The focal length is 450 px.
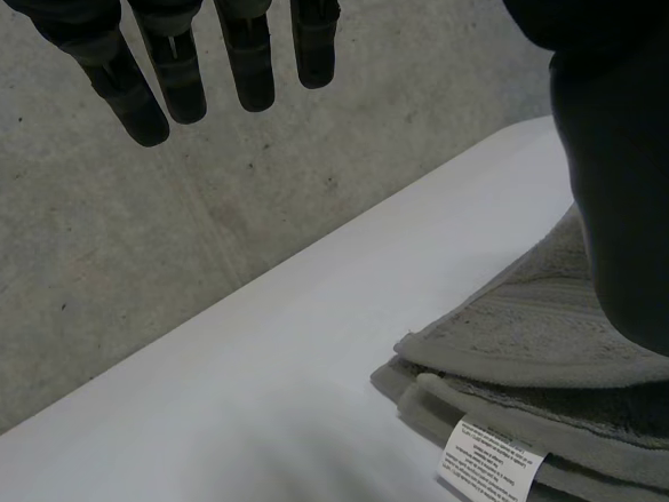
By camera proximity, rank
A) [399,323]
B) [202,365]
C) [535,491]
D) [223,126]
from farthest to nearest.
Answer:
1. [223,126]
2. [202,365]
3. [399,323]
4. [535,491]

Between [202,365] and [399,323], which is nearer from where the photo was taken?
[399,323]

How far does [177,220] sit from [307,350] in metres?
0.315

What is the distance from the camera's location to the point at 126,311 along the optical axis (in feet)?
1.925

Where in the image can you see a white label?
[488, 467]

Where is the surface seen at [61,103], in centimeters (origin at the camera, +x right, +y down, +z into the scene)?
(-33.0, -17.8, 53.5)

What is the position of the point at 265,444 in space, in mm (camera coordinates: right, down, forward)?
(-47, 132, 303)

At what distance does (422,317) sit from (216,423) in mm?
186

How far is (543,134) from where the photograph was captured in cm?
76.3

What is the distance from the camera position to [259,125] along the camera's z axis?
665mm

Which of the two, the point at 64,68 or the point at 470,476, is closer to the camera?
the point at 470,476

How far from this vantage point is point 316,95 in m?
0.709

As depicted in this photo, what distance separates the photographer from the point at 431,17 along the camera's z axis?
818 millimetres

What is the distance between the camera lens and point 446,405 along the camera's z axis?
0.251m

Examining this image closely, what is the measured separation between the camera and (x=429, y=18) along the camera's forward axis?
2.681 ft

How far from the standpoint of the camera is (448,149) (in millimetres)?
860

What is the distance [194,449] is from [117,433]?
0.120 m

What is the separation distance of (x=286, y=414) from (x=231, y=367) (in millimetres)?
124
